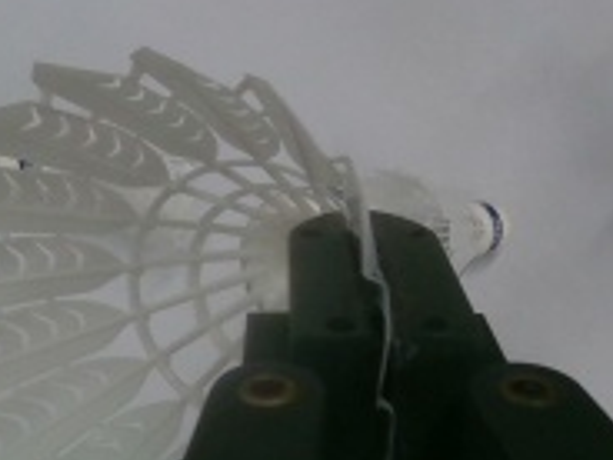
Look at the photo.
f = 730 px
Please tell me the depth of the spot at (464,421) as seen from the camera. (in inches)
2.9 in
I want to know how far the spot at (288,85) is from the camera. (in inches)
14.1 in
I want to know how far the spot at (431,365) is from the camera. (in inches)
3.1 in
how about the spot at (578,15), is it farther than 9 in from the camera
Yes
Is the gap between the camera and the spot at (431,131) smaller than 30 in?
Yes
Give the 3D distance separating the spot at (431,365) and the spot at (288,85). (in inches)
11.6 in
